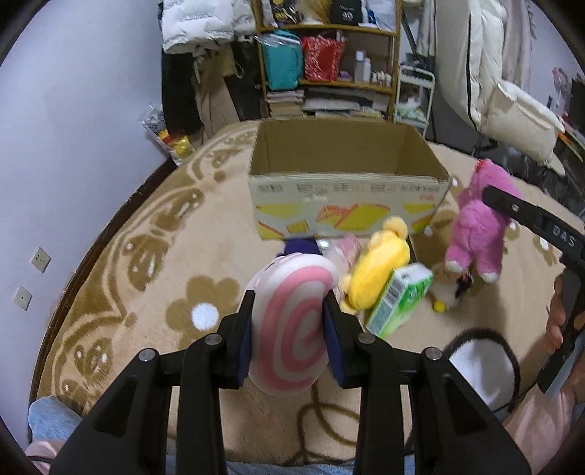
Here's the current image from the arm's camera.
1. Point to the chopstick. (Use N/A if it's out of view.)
N/A
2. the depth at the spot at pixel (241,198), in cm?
36.1
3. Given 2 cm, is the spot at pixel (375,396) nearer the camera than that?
no
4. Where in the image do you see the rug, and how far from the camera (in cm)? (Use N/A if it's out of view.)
(146,263), 30.2 cm
